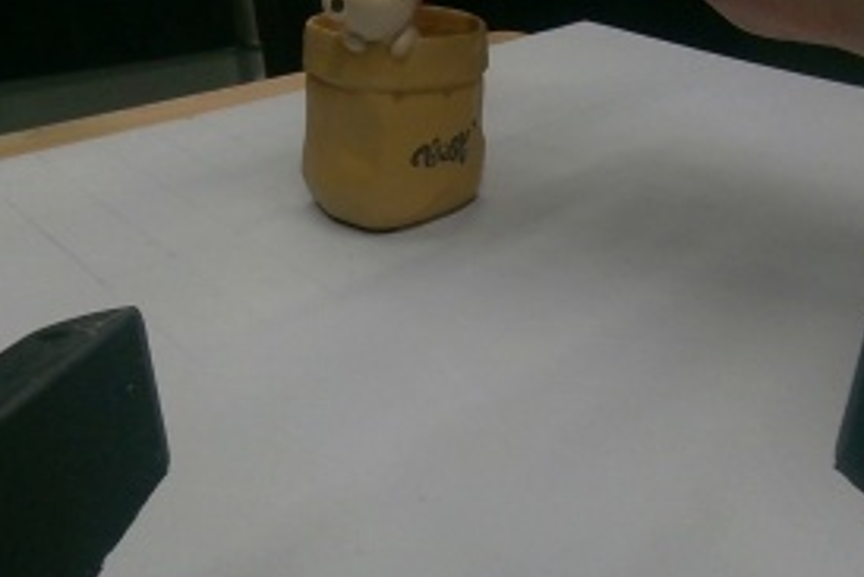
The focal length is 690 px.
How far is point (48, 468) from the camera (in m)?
0.067
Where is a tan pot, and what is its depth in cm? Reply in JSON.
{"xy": [395, 137], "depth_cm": 27.8}
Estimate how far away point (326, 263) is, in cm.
28.1
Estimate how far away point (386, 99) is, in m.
0.270
